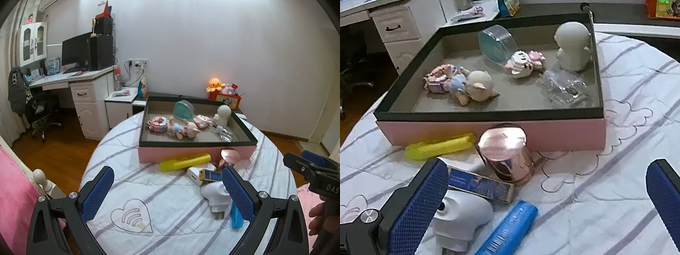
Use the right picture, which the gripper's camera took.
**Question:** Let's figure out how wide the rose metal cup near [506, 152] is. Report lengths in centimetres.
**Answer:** 4.1 cm

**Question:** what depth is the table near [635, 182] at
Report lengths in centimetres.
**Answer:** 23.0 cm

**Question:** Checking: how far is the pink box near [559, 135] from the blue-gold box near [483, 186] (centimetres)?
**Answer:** 9.1 cm

